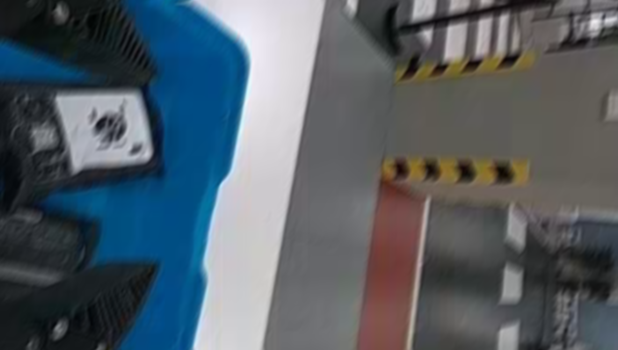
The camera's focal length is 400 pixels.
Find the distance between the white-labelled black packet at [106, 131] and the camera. 27.1 cm
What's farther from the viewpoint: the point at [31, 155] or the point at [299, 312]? the point at [299, 312]
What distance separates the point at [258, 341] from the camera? 49.2 cm
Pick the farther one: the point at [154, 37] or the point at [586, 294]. the point at [586, 294]
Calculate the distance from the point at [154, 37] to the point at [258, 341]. 37.2 cm
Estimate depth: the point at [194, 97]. 34.9 cm
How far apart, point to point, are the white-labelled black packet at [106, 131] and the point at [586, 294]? 1356.0 cm
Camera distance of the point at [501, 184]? 218.2 cm
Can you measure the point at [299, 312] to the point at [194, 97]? 168.8 cm
